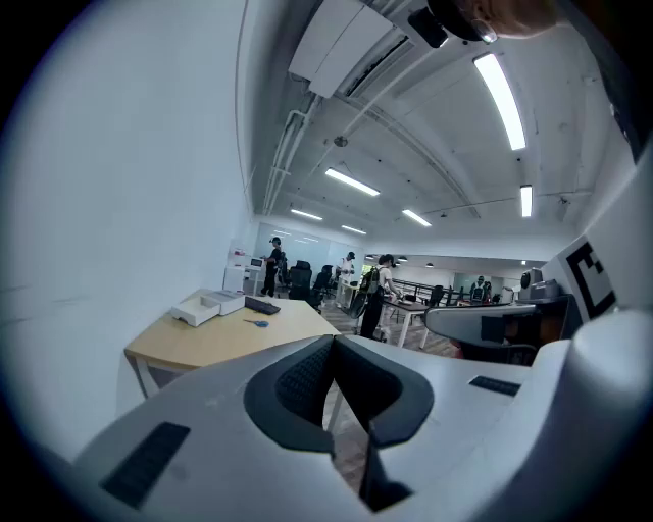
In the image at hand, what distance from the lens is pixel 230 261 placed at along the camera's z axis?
6.975 ft

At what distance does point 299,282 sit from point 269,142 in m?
2.895

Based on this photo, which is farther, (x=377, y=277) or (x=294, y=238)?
(x=294, y=238)

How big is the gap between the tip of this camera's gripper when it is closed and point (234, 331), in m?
0.761

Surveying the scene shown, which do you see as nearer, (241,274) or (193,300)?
(193,300)

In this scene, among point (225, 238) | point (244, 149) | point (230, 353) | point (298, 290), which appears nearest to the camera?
point (230, 353)

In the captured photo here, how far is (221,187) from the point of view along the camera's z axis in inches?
45.56

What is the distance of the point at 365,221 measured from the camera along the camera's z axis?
5.781 m

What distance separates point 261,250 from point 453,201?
6.121 m

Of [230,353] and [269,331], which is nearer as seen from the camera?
[230,353]

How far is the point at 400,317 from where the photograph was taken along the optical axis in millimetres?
3834

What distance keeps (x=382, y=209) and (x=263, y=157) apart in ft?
13.554

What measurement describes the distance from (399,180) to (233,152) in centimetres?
361.8

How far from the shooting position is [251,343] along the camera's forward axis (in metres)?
0.590

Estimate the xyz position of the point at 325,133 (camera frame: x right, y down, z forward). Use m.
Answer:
(-0.053, -2.380, 2.371)

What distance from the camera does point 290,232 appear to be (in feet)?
17.477

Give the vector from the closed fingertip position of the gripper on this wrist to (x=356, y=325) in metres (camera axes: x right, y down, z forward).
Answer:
(0.521, 1.184, 2.678)

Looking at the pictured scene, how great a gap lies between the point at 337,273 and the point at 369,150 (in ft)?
10.182

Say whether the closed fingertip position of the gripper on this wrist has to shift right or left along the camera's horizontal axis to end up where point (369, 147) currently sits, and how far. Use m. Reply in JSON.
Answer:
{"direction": "right", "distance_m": 0.784}

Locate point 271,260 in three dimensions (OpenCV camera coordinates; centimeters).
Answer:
(-149.1, -1.7, 389.2)

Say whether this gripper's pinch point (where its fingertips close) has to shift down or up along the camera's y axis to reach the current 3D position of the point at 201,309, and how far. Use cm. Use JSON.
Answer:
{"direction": "down", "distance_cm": 22.6}

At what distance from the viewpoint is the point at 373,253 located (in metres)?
5.620

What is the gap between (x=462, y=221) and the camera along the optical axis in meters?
4.104

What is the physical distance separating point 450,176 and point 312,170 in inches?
106.16

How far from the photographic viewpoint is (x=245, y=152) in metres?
1.484

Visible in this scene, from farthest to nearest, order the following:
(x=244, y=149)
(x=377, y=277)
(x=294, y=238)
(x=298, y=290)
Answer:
(x=294, y=238), (x=298, y=290), (x=377, y=277), (x=244, y=149)

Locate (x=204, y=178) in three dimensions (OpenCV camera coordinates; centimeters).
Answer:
(-80.6, -53.5, 76.9)
